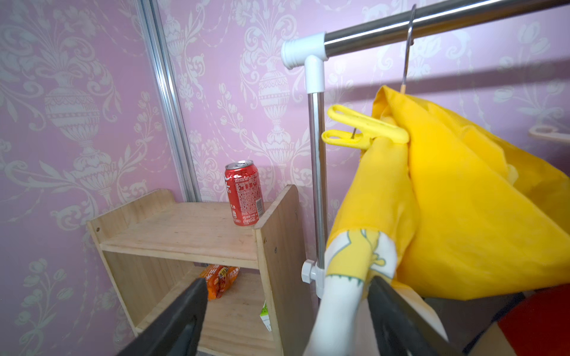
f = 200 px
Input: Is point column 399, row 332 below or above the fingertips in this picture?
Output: In the picture, point column 399, row 332 is below the fingertips.
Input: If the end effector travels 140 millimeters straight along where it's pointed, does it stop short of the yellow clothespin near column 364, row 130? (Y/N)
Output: N
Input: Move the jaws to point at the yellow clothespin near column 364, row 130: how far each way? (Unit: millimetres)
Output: Jog 57 millimeters right and 48 millimeters up.
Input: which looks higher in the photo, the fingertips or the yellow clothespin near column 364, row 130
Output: The yellow clothespin near column 364, row 130 is higher in the photo.
